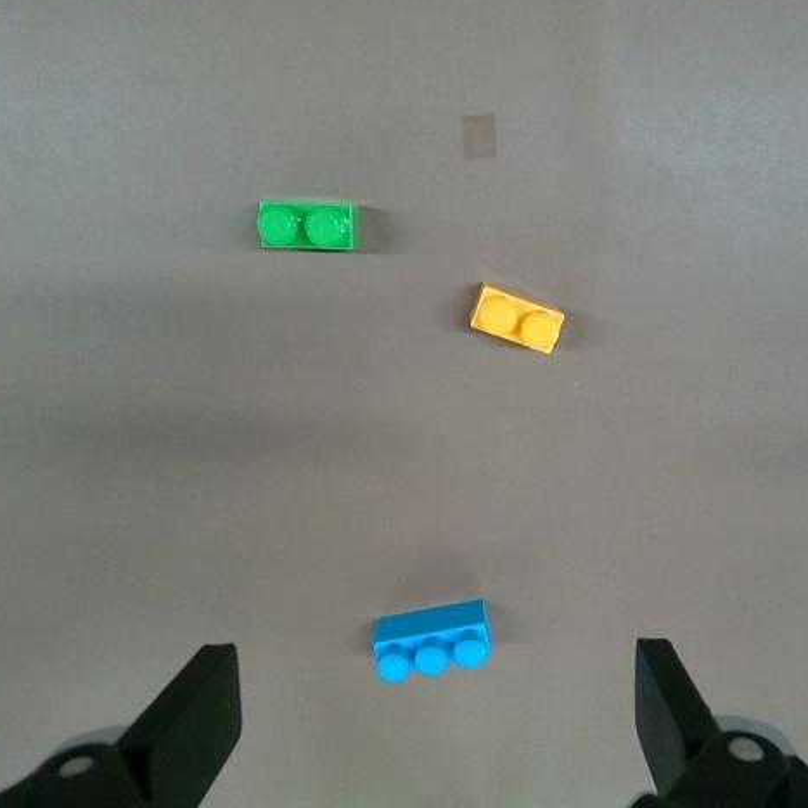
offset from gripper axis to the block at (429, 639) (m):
left 0.03, down 0.17
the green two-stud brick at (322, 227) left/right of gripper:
left
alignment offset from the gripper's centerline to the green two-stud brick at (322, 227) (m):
left 0.10, up 0.15
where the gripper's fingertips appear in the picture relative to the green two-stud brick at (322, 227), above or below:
below
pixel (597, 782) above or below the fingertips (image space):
below
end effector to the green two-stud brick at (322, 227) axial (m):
0.30
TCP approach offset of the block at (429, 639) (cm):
37
